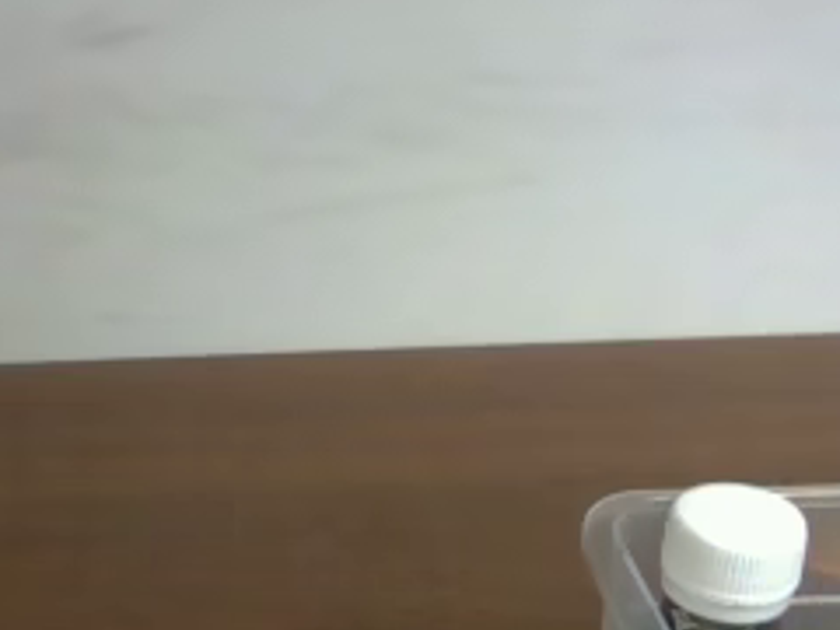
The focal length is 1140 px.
Q: Would the white cap @ (733,554) go between two walls 1 centimetre apart?
A: No
Q: Say the depth of the white cap @ (733,554). (Unit: cm) Tell me briefly.
A: Measured from the camera, the white cap @ (733,554) is 25.1 centimetres away.
